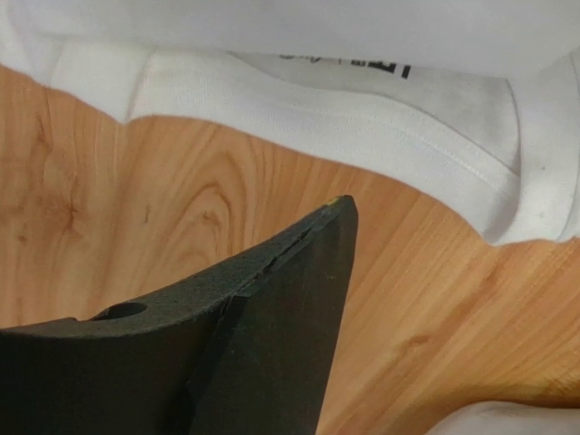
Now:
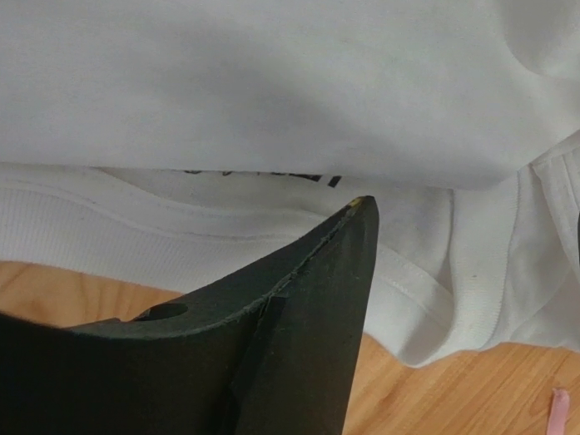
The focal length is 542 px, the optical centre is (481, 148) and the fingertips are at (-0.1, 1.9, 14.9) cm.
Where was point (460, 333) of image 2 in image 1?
[532, 220]
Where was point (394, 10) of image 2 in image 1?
out of view
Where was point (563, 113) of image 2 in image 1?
out of view
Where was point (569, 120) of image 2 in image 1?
out of view
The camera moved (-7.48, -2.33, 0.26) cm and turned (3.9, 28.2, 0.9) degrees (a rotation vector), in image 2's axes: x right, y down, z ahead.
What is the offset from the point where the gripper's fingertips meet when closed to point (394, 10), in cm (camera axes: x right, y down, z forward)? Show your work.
In image 1: out of view, so can't triangulate
Depth by eye ≈ 13.8 cm
Right of the camera = (x - centre x) × depth / focal length = (394 - 481) × 13.8 / 542 = -2.2 cm
Down from the camera = (y - centre y) × depth / focal length = (10 - 148) × 13.8 / 542 = -3.5 cm
From the fingertips = (right, down, depth) - fingertips = (-2.2, -3.5, 13.8) - (-0.1, 1.9, 14.9) = (-2.1, -5.4, -1.1) cm
Between the fingers? no
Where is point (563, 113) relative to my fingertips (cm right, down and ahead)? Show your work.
In image 1: out of view, so can't triangulate
Depth by eye ≈ 17.0 cm
Right of the camera = (x - centre x) × depth / focal length = (563 - 481) × 17.0 / 542 = 2.6 cm
Down from the camera = (y - centre y) × depth / focal length = (113 - 148) × 17.0 / 542 = -1.1 cm
From the fingertips = (right, down, depth) - fingertips = (2.6, -1.1, 17.0) - (-0.1, 1.9, 14.9) = (2.7, -3.0, 2.1) cm
Between the fingers? no
